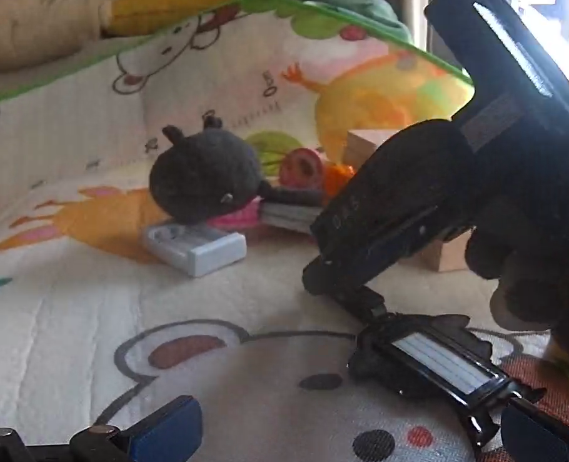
<question>Looking from the camera, how much further away is pixel [298, 290] than pixel [314, 385] in inches? Roughly is fine. Number only.</question>
<answer>3</answer>
<question>is the camera less than 60 inches away from pixel [321, 120]</question>
<answer>Yes</answer>
<question>Work out how far pixel [417, 370] is from the camera's viewpoint. (Unit: inches) Roughly is fine. Number only.</question>
<answer>8</answer>
<question>How far do you reckon pixel [321, 120] is from pixel [314, 385] in inches? Roughly is fine. Number only.</question>
<answer>19</answer>
